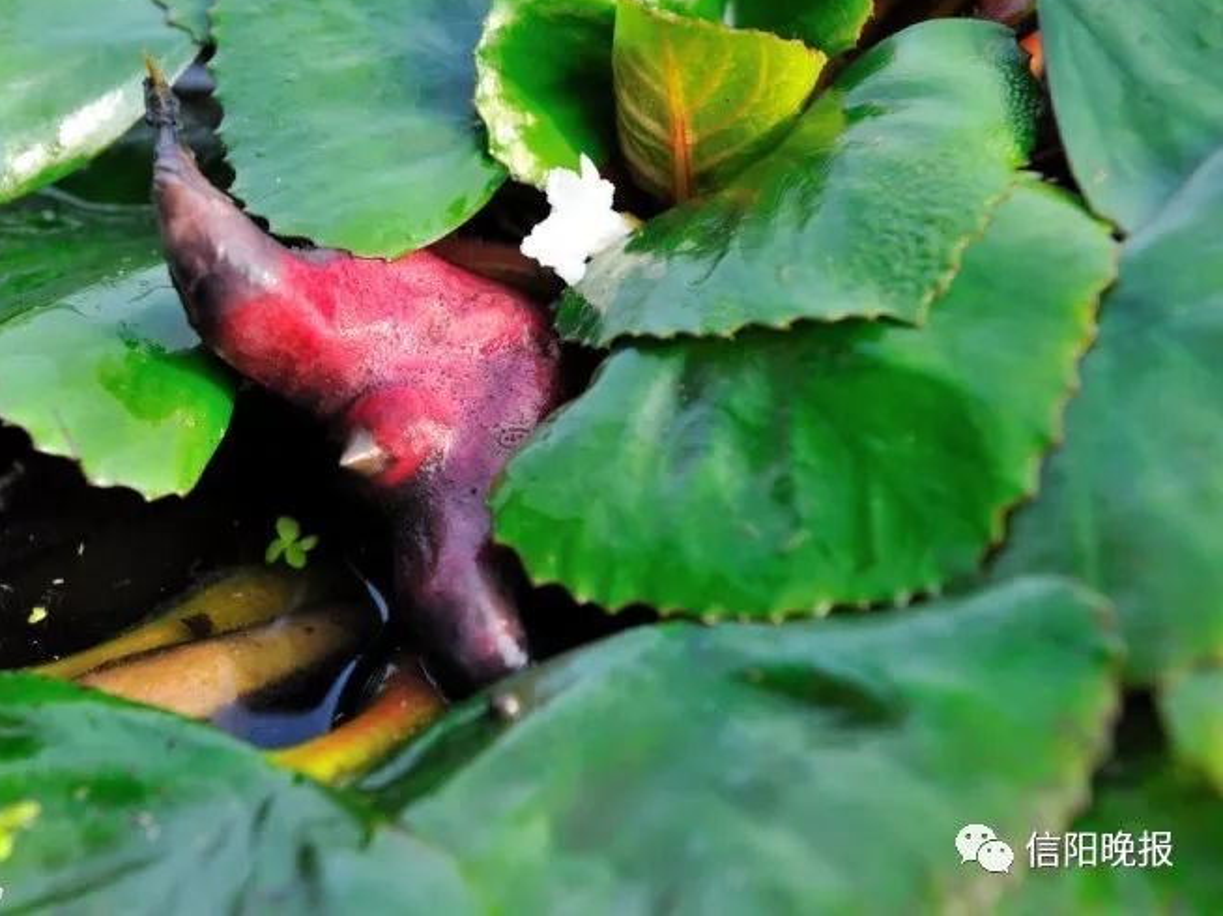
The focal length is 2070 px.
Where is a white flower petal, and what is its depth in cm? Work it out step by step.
Position in the image: (576, 221)
Opposite edges: (556, 271), (597, 169)
Size in the image = √((597 − 556)² + (271 − 169)²) = 110 px
Real size ≈ 1.0 cm
Depth = focal length × real size / size in the image = 2070 × 1.0 / 110 = 18.8 cm
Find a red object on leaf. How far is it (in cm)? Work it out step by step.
Position in the image: (378, 386)
Opposite edges: (148, 88), (524, 660)
Size in the image = √((524 − 148)² + (660 − 88)²) = 685 px
Real size ≈ 6.1 cm
Depth = focal length × real size / size in the image = 2070 × 6.1 / 685 = 18.4 cm
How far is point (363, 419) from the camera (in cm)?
18.6
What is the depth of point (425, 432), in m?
0.185
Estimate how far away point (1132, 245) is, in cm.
17.3
